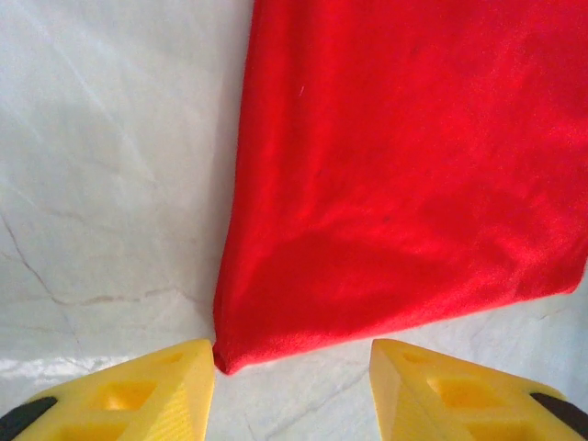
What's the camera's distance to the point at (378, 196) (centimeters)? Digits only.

16.1

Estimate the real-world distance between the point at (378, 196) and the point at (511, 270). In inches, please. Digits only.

4.8

